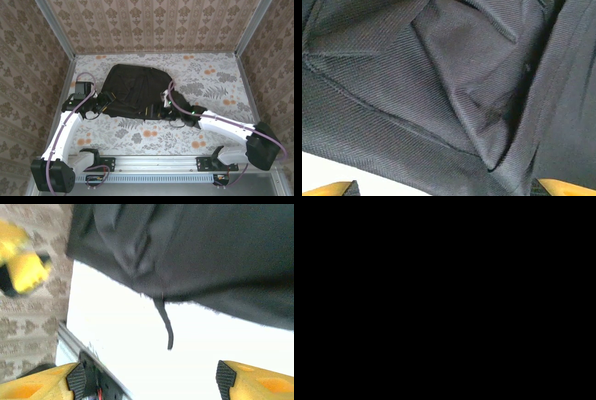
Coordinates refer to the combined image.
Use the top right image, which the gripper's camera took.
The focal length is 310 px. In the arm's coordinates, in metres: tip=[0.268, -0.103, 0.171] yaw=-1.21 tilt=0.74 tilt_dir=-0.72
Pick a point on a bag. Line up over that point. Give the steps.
Bag: pixel (446, 26)
Spot straight below the gripper: (364, 145)
Gap right in the image ≈ 0.043 m
Gap up in the image ≈ 0.053 m
Image right, in the arm's axes = (cos(yaw), sin(yaw)) = (cos(-1.21), sin(-1.21)) = (0.353, -0.936)
Image up, in the arm's axes = (-sin(yaw), cos(yaw)) = (0.936, 0.353)
Move = gap right × image right + gap up × image up = 0.043 × (0.353, -0.936) + 0.053 × (0.936, 0.353) = (0.065, -0.022) m
Target = tip + move = (0.268, -0.103) + (0.065, -0.022) = (0.333, -0.125) m
Length of the move = √(0.065² + (-0.022)²) = 0.069 m
Lined up before moving (within 0.02 m)? 0.069 ≥ 0.02, so no
